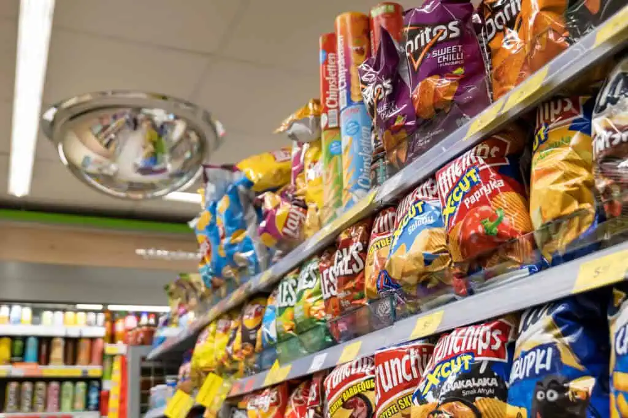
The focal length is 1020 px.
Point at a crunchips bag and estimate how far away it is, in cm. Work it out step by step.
Position in the image: (486, 208)
Endpoints: (471, 290), (491, 135)
Size in the image = sqrt((491 - 471)^2 + (290 - 135)^2) = 156 px
Actual size: about 27.5 cm
Distance = focal length * actual size / size in the image = 1020 * 27.5 / 156 = 179.8 cm
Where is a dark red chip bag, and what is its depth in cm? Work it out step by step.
Position in the image: (352, 264)
Endpoints: (346, 311), (359, 221)
Size in the image = sqrt((359 - 346)^2 + (311 - 221)^2) = 91 px
Actual size: about 19.7 cm
Distance = focal length * actual size / size in the image = 1020 * 19.7 / 91 = 220.8 cm
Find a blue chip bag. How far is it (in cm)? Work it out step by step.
Position in the image: (468, 371)
Endpoints: (427, 415), (516, 316)
Size in the image = sqrt((516 - 427)^2 + (415 - 316)^2) = 133 px
Actual size: about 22.5 cm
Distance = focal length * actual size / size in the image = 1020 * 22.5 / 133 = 172.6 cm
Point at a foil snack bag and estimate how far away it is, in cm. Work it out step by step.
Position in the image: (563, 176)
Endpoints: (559, 262), (565, 97)
Size in the image = sqrt((565 - 559)^2 + (262 - 97)^2) = 165 px
Actual size: about 27.0 cm
Distance = focal length * actual size / size in the image = 1020 * 27.0 / 165 = 166.9 cm
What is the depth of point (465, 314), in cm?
180.8
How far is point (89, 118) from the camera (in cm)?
330.4
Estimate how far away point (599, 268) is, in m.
1.549
